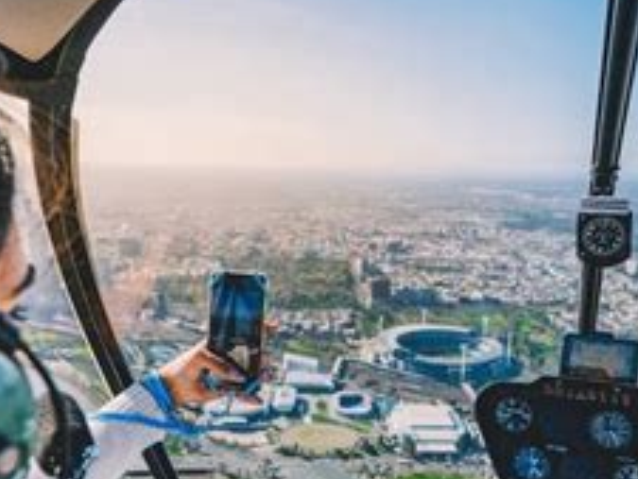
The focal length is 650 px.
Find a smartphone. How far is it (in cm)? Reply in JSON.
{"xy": [239, 318], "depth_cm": 83.9}
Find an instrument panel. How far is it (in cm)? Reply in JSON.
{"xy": [594, 443], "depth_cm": 102.1}
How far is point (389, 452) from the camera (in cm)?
139.3
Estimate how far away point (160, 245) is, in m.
1.023
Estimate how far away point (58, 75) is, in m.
1.043
